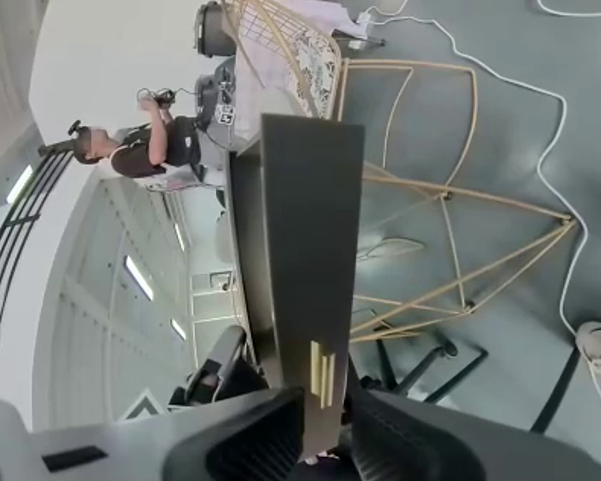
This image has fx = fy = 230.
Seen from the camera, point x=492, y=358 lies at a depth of 526 mm.
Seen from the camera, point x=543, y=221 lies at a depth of 418 mm.
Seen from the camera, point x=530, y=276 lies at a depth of 441 mm.
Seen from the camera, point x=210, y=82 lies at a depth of 2487 mm.
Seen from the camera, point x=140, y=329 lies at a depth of 3496 mm.
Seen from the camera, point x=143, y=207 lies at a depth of 4493 mm.
